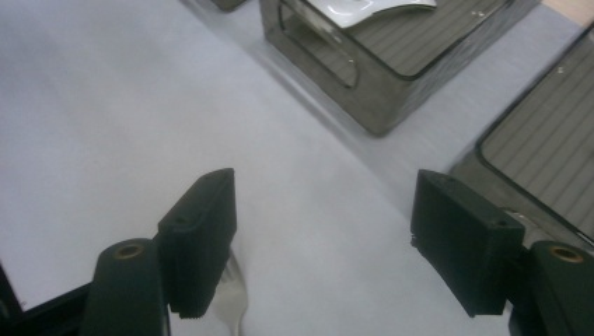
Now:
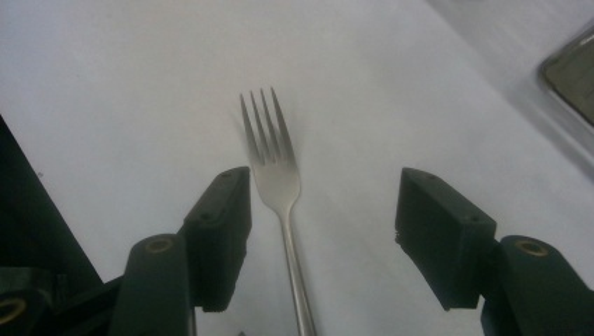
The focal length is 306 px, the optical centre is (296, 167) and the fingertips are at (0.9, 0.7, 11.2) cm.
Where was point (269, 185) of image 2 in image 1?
[221, 301]
